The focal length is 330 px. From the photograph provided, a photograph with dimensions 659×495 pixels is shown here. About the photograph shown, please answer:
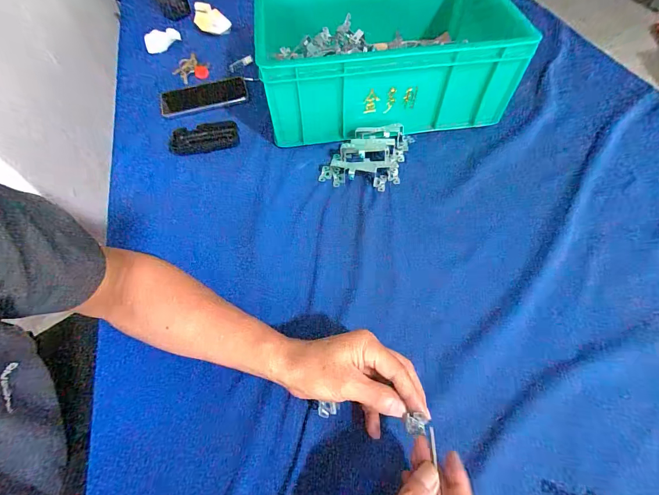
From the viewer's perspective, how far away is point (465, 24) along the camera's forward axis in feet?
2.252

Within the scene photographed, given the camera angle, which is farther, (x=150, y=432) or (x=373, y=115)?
(x=373, y=115)

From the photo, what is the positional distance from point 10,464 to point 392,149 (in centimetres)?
54.8

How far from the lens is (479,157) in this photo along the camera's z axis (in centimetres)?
53.9

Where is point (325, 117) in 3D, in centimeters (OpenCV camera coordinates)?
(-0.7, -21.1, 53.0)

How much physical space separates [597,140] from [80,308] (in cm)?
79.2

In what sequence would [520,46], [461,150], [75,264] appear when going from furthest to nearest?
1. [461,150]
2. [520,46]
3. [75,264]

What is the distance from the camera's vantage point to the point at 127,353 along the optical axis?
371 millimetres

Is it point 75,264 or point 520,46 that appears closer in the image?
point 75,264

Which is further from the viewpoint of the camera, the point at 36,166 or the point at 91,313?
the point at 36,166

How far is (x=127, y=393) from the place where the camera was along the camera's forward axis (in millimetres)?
362

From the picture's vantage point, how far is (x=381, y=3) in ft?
2.170

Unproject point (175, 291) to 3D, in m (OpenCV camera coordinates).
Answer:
(-0.168, 0.048, 0.356)

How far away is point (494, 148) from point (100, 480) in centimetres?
67.8

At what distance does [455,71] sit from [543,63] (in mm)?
350

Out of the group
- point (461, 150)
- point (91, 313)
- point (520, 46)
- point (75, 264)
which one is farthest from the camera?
point (461, 150)

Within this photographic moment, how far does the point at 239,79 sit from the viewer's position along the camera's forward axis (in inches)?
27.15

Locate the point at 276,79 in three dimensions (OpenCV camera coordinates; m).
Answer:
(-0.074, -0.235, 0.457)

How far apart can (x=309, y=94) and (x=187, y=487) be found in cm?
51.1

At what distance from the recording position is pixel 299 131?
21.51 inches

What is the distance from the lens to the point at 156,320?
1.147ft

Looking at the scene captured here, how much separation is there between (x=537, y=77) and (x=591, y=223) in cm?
35.4

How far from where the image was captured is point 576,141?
1.832 ft
